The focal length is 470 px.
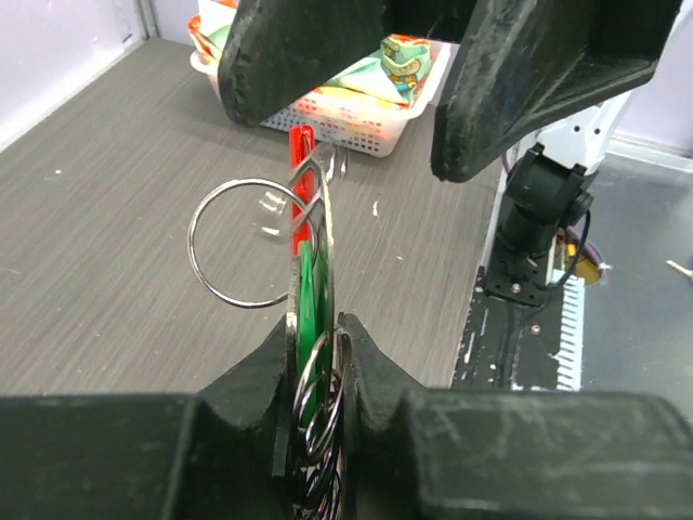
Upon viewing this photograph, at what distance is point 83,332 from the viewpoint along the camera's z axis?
498 mm

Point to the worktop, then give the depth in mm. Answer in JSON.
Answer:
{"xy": [63, 271], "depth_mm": 546}

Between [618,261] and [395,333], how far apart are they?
320mm

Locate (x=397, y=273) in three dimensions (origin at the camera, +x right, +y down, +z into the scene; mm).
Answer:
(62, 17, 579)

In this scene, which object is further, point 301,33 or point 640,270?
point 640,270

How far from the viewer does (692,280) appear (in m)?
0.603

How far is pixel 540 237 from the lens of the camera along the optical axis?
57.4 cm

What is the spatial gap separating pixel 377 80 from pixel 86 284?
20.35 inches

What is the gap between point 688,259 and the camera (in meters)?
0.627

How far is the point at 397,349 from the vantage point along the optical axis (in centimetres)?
51.4

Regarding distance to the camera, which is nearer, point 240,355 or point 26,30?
point 240,355

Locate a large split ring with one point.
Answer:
(242,244)

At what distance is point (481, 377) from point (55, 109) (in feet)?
2.488

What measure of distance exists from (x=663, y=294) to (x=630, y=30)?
0.579 meters

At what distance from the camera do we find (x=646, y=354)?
53.1 centimetres

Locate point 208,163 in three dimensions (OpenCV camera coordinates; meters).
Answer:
(-0.204, -0.143, 0.683)

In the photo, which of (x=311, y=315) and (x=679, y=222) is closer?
(x=311, y=315)

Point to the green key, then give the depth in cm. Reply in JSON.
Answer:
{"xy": [305, 309], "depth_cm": 13.1}

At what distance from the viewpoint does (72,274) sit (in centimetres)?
54.4

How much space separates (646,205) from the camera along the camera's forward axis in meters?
0.690

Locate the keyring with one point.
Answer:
(301, 163)
